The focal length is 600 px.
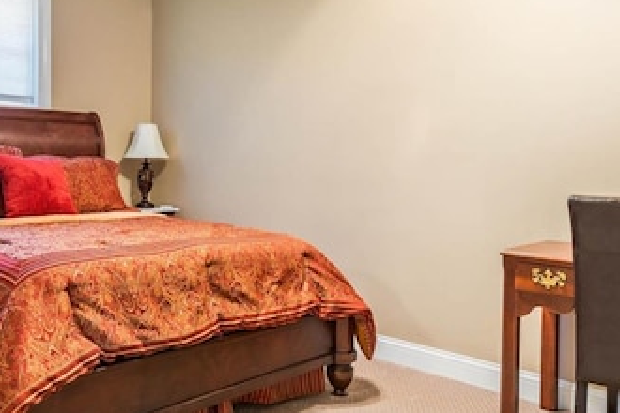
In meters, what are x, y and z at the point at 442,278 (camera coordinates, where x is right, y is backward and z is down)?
(0.67, -3.29, 0.37)

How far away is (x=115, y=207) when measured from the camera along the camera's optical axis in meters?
3.62

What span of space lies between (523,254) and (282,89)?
1927 mm

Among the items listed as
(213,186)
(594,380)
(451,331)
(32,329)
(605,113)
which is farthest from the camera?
(213,186)

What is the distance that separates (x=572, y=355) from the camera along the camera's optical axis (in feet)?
9.62

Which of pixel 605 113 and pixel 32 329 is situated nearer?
pixel 32 329

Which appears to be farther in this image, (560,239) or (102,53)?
(102,53)

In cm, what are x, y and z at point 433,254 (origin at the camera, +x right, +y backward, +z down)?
(63, -330, 25)

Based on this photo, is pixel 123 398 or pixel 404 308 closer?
pixel 123 398

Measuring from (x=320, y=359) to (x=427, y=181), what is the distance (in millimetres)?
1136

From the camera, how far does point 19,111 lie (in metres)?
3.72

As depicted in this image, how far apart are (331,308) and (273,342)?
31 centimetres

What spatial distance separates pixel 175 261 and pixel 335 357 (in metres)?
1.00

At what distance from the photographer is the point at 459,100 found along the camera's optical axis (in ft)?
10.4

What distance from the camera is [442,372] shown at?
327cm

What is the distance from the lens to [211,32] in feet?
13.9

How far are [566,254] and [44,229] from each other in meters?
2.23

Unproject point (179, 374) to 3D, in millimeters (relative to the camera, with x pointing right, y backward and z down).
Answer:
(-484, -2167, 615)

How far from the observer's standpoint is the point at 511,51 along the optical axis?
299 cm

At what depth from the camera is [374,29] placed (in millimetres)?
3413

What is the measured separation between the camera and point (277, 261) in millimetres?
2546

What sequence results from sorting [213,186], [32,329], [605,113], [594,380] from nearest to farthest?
[32,329]
[594,380]
[605,113]
[213,186]

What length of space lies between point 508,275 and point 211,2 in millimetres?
2853
